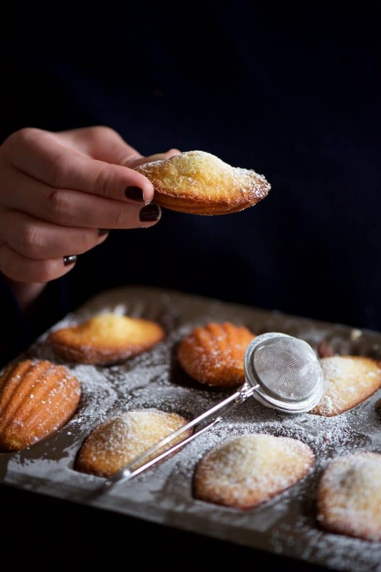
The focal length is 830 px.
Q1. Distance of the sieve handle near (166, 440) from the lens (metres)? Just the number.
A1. 0.42

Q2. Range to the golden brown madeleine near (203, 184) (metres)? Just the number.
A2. 0.43

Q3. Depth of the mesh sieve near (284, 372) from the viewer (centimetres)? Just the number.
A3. 46

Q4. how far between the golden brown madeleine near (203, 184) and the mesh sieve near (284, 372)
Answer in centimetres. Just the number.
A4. 12

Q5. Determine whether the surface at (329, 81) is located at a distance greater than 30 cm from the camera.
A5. yes

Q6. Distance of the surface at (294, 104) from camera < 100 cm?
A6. yes

